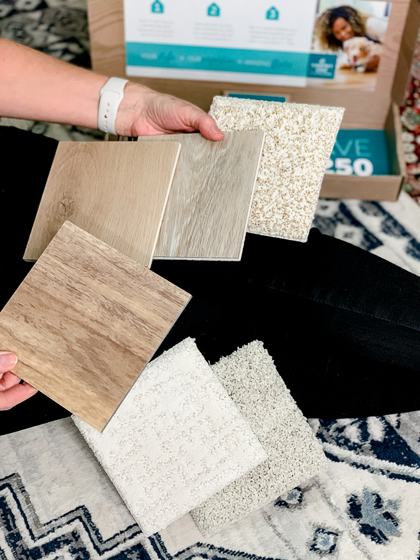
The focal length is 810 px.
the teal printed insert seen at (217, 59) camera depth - 107.1 centimeters
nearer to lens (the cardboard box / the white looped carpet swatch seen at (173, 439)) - The white looped carpet swatch
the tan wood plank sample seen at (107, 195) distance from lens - 77.9 centimeters
